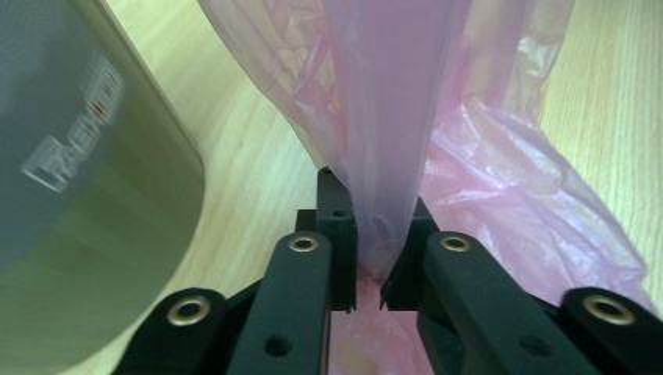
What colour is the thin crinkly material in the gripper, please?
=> It is a translucent pale pink.
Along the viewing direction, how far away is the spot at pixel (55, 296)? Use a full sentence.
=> Seen from the camera, the spot at pixel (55, 296) lies at a depth of 4.5 inches.
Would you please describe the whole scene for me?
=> A black gripper is pinching a crumpled, translucent pink plastic bag or sheet above a light surface with a wood grain pattern. On the left is part of a smooth, rounded grey-green object with pale lettering and a small red mark on its side.
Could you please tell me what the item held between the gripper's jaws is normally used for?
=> Holding or wrapping things
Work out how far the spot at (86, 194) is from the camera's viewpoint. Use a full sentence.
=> In this image, the depth of the spot at (86, 194) is roughly 4.3 inches.
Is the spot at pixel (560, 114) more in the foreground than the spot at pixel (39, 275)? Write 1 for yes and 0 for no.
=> 0
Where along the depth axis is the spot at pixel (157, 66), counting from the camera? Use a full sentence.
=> Along the camera's viewing axis, the spot at pixel (157, 66) is 10.1 inches out.
